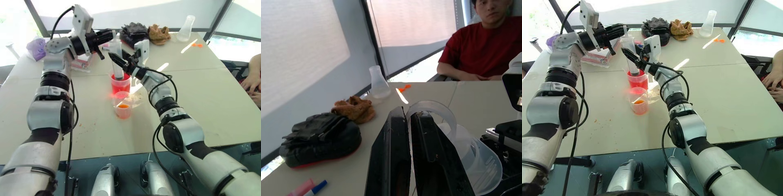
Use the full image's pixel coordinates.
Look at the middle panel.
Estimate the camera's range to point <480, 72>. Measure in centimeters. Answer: It's 96.7cm away.
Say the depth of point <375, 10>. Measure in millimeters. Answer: Close to 1047mm.
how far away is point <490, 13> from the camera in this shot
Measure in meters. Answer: Around 0.910m.
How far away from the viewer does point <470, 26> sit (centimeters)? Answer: Close to 106.9cm.
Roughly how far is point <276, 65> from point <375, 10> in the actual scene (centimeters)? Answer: Close to 69.3cm.
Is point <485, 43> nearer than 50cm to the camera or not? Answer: No
